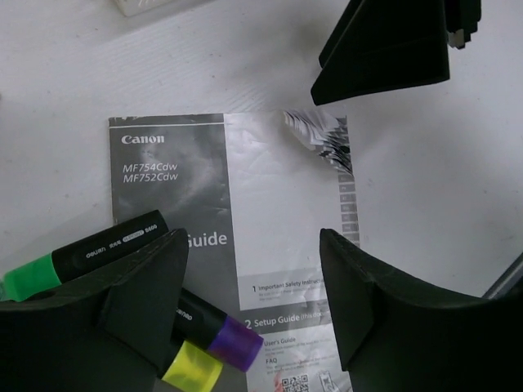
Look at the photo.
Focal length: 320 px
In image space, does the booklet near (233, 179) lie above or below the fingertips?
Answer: In the image, the booklet near (233, 179) is above the fingertips.
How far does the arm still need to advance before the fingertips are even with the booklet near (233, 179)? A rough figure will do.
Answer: 4 in along the approach axis.
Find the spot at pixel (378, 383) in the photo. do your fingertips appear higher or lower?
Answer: The fingertips are higher in the photo.
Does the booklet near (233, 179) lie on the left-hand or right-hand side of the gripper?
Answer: Left!
